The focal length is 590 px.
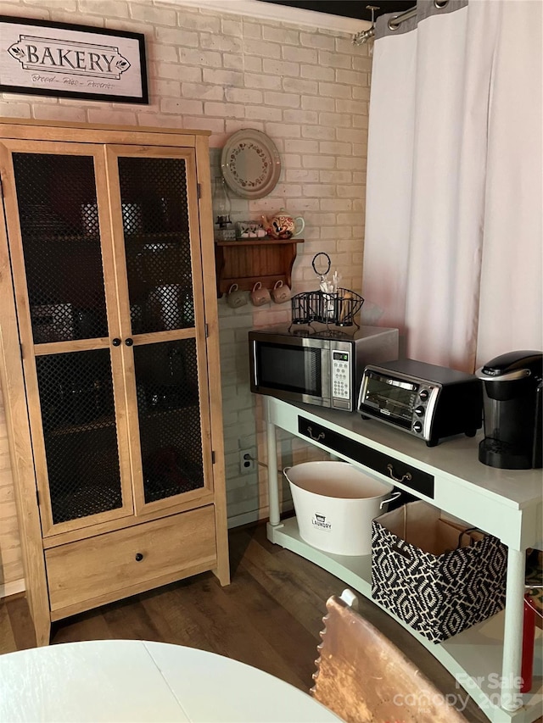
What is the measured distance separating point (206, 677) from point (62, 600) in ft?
4.54

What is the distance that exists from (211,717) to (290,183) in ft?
8.04

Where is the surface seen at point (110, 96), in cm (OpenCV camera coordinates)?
(-66, -108, 240)

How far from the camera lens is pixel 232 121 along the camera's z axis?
8.93ft

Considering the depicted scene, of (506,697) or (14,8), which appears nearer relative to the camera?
(506,697)

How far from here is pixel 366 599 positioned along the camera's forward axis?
8.07 feet

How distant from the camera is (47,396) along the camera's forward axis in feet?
6.97

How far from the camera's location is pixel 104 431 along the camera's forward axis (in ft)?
7.40

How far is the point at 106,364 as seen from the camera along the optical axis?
2.21 metres

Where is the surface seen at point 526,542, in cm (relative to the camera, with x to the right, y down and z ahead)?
(71, 51, 164)

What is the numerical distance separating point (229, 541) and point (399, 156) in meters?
2.06

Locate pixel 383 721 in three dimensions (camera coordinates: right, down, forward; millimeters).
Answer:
(194, 623, 1018)

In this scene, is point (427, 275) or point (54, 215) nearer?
point (54, 215)

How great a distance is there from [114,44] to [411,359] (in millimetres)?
1797

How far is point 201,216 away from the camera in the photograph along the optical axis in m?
2.29

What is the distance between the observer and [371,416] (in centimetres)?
222

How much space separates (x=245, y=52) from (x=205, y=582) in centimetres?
242

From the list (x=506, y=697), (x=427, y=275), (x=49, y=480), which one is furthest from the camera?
(x=427, y=275)

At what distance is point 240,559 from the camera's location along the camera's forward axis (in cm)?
280

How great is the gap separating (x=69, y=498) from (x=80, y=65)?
5.55 ft

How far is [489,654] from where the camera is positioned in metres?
2.01

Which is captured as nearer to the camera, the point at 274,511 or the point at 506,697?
the point at 506,697

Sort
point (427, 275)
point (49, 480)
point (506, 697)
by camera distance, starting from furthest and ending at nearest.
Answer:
point (427, 275), point (49, 480), point (506, 697)
